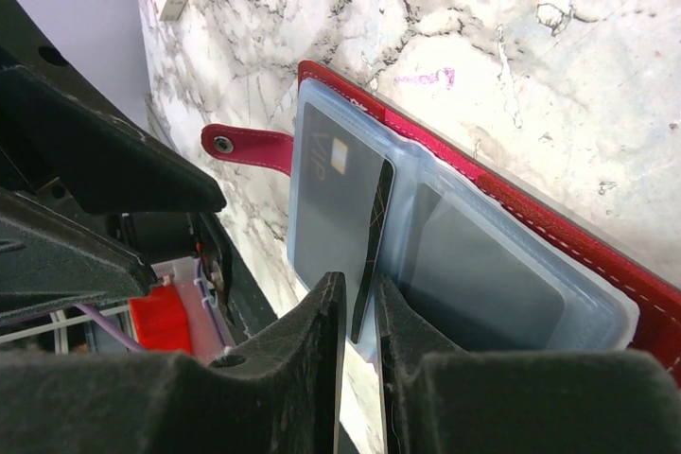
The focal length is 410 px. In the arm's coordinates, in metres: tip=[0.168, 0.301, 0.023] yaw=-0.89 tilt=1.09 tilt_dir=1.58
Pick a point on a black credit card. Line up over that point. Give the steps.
Black credit card: at (345, 170)
Going straight down, the gripper lands at: (361, 281)
Offset right in the picture ≈ -0.007 m
Offset up in the picture ≈ 0.039 m
Picture right, in the arm's axes = (cos(yaw), sin(yaw)) = (cos(-0.89), sin(-0.89)) = (0.629, -0.777)
Picture up, in the arm's axes = (-sin(yaw), cos(yaw)) = (0.777, 0.629)
Move = offset right × picture right + offset up × picture up = -0.007 × (0.629, -0.777) + 0.039 × (0.777, 0.629) = (0.026, 0.030) m
Target = tip + move = (0.168, 0.301) + (0.026, 0.030) = (0.194, 0.331) m
Distance to move = √(0.026² + 0.030²) = 0.040 m
Lined up to begin with (within 0.02 m)? 0.040 ≥ 0.02, so no
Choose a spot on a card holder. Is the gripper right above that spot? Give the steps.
Card holder: at (679, 330)
Going straight down, the gripper lands at: (361, 281)
Offset right in the picture ≈ 0.094 m
Offset up in the picture ≈ 0.022 m (as if seen from straight overhead; perspective puts the point's pixel below the landing spot)
Picture right, in the arm's axes = (cos(yaw), sin(yaw)) = (cos(-0.89), sin(-0.89)) = (0.629, -0.777)
Picture up, in the arm's axes = (-sin(yaw), cos(yaw)) = (0.777, 0.629)
Move = offset right × picture right + offset up × picture up = 0.094 × (0.629, -0.777) + 0.022 × (0.777, 0.629) = (0.076, -0.059) m
Target = tip + move = (0.168, 0.301) + (0.076, -0.059) = (0.244, 0.242) m
Distance to move = √(0.076² + (-0.059)²) = 0.096 m
Lined up (within 0.02 m)? 0.096 ≥ 0.02, so no
